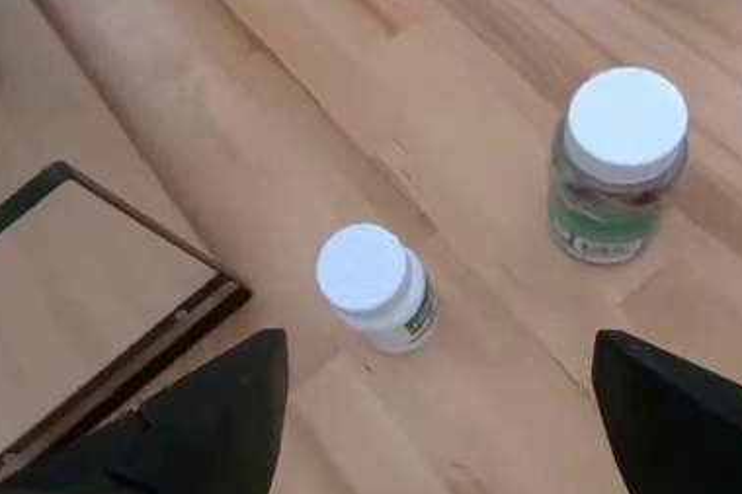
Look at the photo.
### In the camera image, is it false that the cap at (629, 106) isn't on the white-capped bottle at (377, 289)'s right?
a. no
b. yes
b

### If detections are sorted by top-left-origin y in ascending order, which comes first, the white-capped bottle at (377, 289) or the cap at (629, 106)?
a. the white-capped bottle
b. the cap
b

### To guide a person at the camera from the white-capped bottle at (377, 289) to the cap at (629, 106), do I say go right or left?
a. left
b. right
b

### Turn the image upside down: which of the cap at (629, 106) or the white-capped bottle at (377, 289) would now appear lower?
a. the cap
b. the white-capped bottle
a

